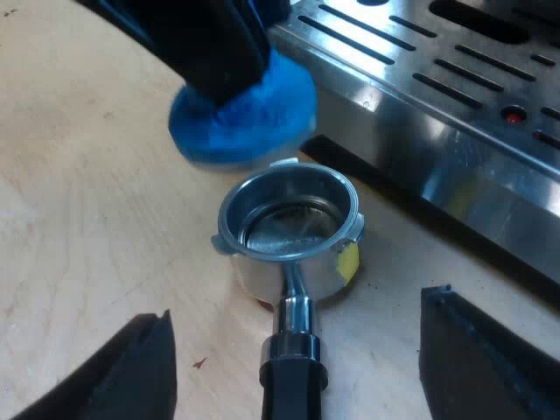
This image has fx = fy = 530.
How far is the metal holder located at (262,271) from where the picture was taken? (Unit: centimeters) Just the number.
21.2
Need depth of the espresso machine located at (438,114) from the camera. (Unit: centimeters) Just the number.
23.2
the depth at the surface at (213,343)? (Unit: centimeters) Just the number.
23.2
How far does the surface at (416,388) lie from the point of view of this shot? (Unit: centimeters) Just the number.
21.2
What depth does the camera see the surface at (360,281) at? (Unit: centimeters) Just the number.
24.6
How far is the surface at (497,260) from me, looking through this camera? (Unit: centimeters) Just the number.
24.4
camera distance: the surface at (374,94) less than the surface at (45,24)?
yes
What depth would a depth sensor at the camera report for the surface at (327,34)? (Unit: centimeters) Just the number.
27.8
